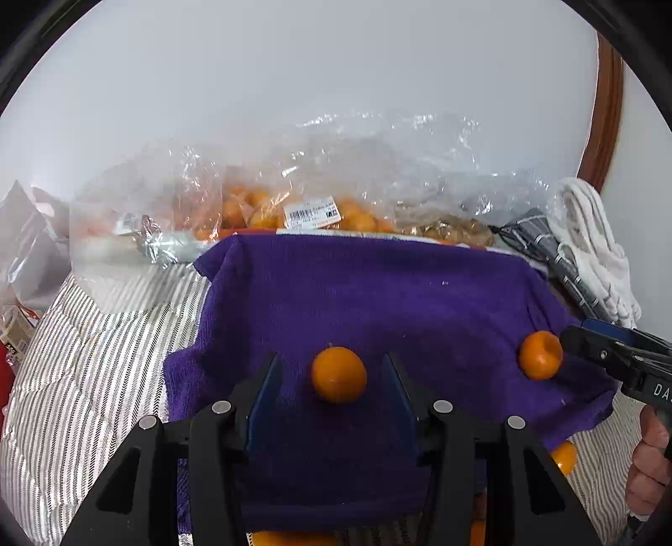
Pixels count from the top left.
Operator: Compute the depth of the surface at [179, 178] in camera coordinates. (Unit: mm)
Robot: 223
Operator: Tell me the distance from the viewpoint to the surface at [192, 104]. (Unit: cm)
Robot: 23.1
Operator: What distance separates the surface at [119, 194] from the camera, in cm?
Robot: 19.2
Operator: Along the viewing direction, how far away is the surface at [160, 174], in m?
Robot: 0.217
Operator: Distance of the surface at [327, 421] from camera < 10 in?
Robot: Yes.
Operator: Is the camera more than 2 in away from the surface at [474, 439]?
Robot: Yes.
